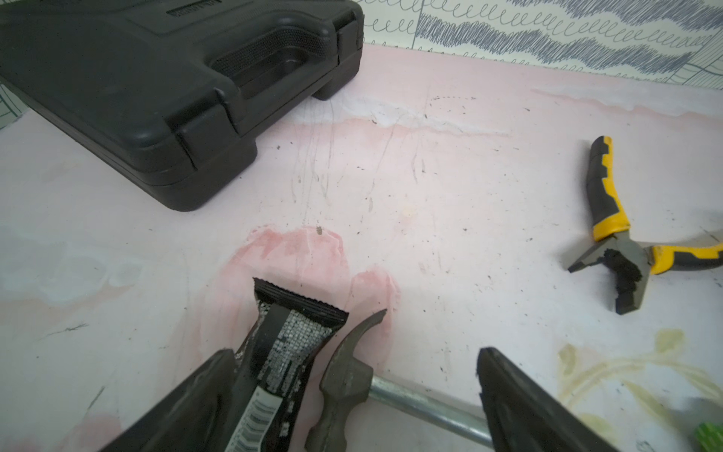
nearer of the point at <579, 151> and the black packet @ <281, 352>: black packet @ <281, 352>
closer to camera (the small hammer @ <343, 387> vs the point at <322, 240>): small hammer @ <343, 387>
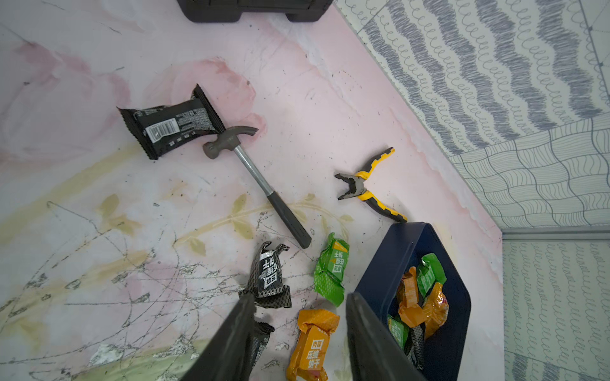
nearer of the navy storage box @ <396, 257> and the black packet @ <171, 123>: black packet
closer to camera (the point at <545, 19> vs the orange cookie @ <311, 343>): orange cookie @ <311, 343>
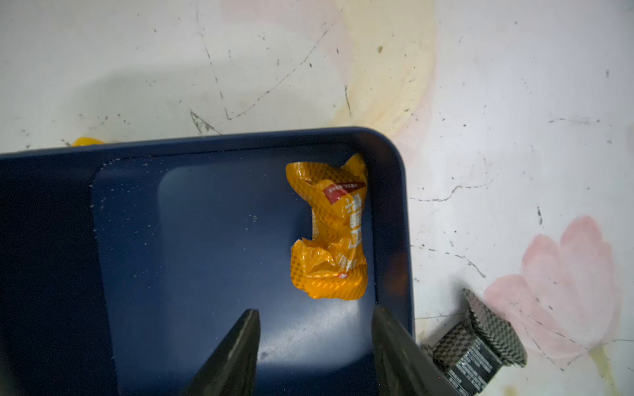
nearer of the point at <443, 332> and the point at <301, 72>: point at <301, 72>
